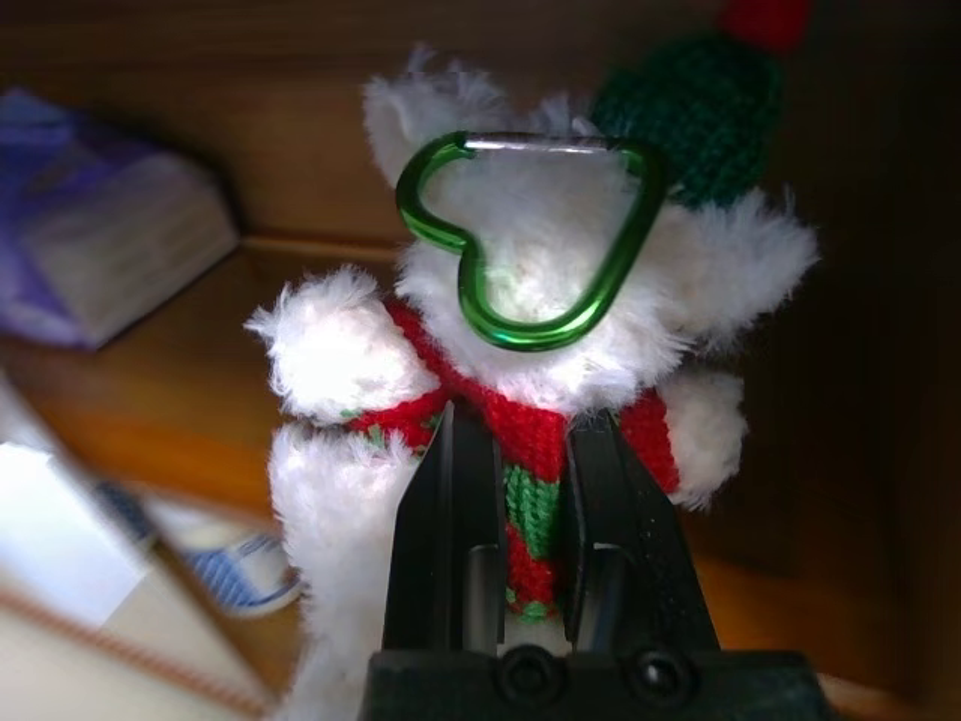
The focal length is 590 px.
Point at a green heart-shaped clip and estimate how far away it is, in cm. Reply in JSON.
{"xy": [551, 334], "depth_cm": 8.1}
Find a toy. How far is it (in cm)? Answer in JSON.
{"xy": [368, 364], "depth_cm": 10.2}
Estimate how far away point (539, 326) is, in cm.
8.1
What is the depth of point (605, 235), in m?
0.083
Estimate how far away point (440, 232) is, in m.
0.087
